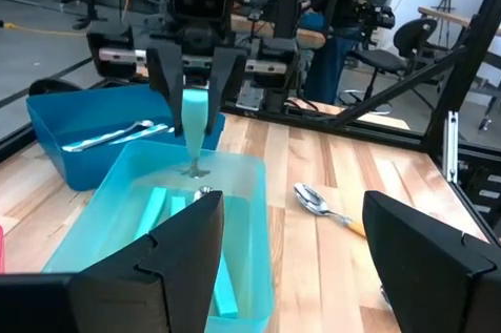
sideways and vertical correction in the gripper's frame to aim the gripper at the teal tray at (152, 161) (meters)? The gripper should go 0.161 m left and 0.120 m down.
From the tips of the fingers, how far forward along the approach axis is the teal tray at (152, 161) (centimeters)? Roughly 33.2 cm ahead of the tips.
